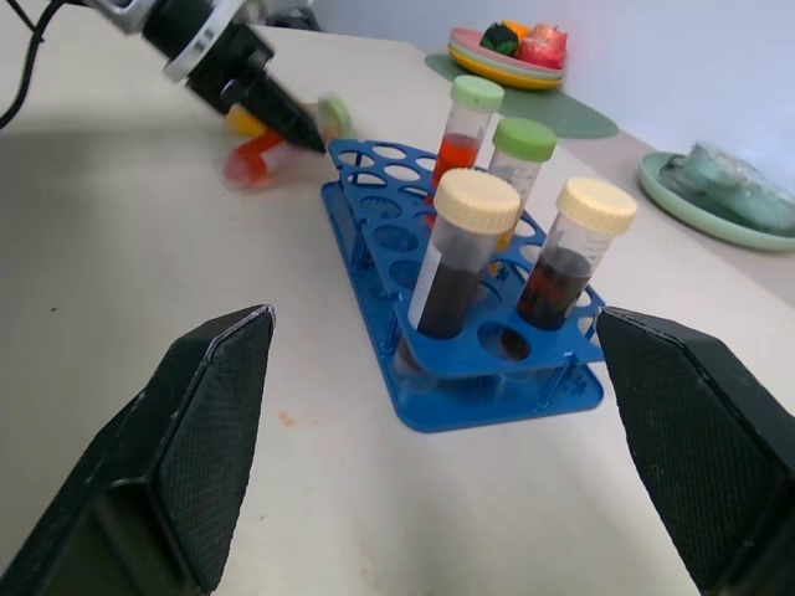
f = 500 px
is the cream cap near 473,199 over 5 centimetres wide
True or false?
false
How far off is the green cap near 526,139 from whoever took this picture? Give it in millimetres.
262 millimetres
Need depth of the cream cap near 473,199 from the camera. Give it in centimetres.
19.1 centimetres
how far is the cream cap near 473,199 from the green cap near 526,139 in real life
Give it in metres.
0.093 metres
